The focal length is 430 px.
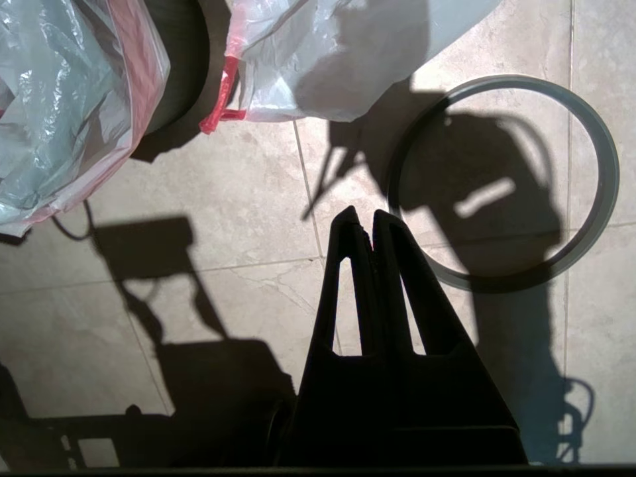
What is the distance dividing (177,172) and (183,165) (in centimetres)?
1.2

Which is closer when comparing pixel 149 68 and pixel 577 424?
pixel 149 68

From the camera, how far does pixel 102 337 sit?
66.9 cm

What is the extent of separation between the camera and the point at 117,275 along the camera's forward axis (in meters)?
0.621

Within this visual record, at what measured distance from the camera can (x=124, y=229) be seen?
0.591 meters

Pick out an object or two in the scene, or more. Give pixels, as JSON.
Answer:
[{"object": "bin", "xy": [177, 73]}, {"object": "grey hoop", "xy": [609, 175]}]

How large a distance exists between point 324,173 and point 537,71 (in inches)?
10.08

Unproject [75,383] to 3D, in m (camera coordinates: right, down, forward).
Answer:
(-0.397, 0.238, 0.714)

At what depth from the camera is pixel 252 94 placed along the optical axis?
1.044ft

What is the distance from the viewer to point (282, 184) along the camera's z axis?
1.740ft

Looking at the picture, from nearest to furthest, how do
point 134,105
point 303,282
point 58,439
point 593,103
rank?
point 134,105 → point 593,103 → point 303,282 → point 58,439

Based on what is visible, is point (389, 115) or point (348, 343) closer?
point (389, 115)

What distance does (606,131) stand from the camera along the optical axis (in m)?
0.431

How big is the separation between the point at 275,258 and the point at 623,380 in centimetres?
50.3

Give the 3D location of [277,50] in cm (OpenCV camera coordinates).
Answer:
(-2.8, -13.3, 30.4)

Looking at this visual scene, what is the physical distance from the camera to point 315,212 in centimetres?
53.8

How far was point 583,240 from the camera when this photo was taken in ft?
1.633

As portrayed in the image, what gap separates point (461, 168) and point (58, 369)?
0.690 metres
